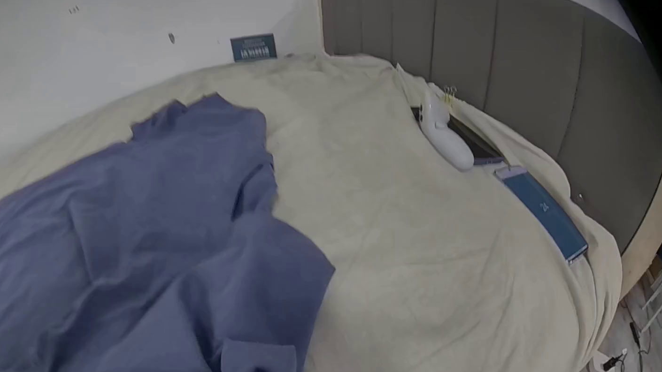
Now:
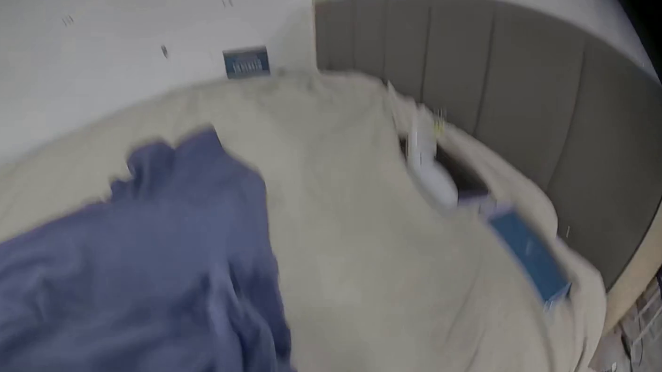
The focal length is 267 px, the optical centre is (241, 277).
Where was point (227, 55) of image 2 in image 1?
[234, 41]
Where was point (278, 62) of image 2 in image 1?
[285, 48]
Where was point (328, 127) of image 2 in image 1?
[341, 99]
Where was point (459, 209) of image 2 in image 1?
[475, 169]
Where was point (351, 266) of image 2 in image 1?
[377, 212]
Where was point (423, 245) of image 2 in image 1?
[444, 197]
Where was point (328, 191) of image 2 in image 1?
[347, 149]
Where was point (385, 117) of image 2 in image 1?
[396, 90]
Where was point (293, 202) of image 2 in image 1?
[313, 158]
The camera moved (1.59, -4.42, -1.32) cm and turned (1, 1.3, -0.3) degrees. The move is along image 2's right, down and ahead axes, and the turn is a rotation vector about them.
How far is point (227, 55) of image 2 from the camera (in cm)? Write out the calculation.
Same point in image 1: (234, 41)
Lens distortion: too large to triangulate
Depth by eye ~ 82.3 cm
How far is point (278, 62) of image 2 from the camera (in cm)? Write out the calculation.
Same point in image 1: (285, 48)
Lens distortion: too large to triangulate
Depth by eye ~ 86.7 cm
